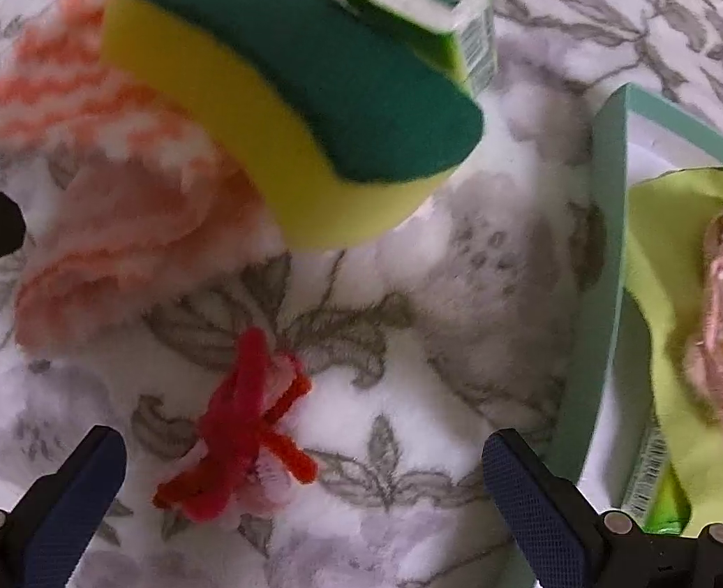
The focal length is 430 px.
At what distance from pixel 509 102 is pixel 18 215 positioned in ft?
0.56

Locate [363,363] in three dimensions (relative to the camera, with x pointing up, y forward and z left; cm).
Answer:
(-2.1, 13.0, -0.1)

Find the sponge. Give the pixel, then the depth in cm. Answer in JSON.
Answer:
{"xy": [285, 105], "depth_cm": 7.7}

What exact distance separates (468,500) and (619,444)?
57mm

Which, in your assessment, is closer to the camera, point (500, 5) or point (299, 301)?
point (299, 301)

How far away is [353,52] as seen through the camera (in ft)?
0.30

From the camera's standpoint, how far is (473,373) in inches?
5.12

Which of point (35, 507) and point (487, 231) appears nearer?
point (35, 507)

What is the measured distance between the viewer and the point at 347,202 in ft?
0.26

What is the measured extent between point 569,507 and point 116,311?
5.39 inches

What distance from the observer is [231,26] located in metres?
0.08

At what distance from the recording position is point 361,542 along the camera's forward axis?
120 millimetres

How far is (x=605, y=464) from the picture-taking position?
12.2cm

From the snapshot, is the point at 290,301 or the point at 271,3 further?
the point at 290,301

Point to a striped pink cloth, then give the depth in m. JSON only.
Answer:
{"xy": [111, 209], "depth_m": 0.108}

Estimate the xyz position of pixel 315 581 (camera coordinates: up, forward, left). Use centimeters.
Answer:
(-9.4, 11.7, 1.2)

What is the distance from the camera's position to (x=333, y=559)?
0.390 ft

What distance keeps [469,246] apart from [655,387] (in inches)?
2.99

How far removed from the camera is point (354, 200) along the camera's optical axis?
0.08m
